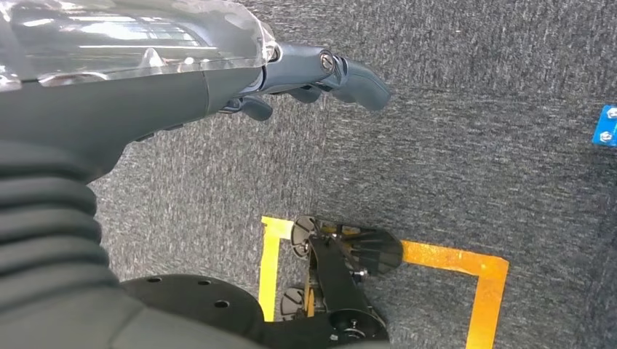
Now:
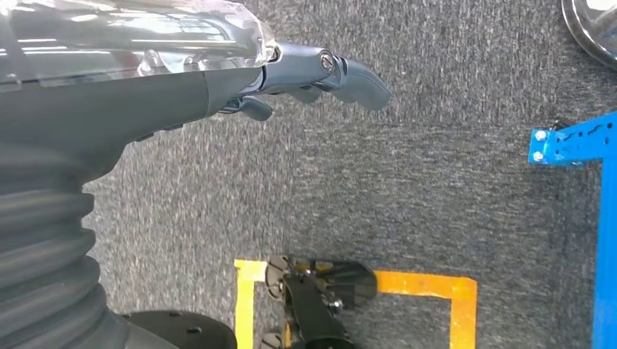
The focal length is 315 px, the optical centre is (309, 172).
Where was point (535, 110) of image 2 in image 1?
[610, 82]
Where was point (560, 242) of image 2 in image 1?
[611, 231]
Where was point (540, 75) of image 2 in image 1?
out of view
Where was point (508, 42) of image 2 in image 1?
out of view
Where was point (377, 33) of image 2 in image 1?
out of view
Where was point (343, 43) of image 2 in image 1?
out of view
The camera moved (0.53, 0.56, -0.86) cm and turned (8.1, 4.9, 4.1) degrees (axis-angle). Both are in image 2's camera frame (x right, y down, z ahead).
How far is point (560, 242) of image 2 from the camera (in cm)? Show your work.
Same point in image 1: (611, 231)
Lens distortion: small
Without the rotation = (611, 231) rotated by (-8.1, -4.9, -4.1) degrees = (576, 252)
Disparity in x = 576 - 560 = 16 px
Pixels from centre = 576 - 309 = 267 px
Depth = (focal length * move right - pixels from centre * move ahead) / disparity = (315 * 0.53 - 267 * (-0.86)) / 16 = (166.95 - (-229.62)) / 16 = 396.57 / 16 = 24.8 cm
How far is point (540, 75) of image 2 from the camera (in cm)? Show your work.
Same point in image 1: out of view, so can't triangulate
Estimated depth: about 25.2 cm
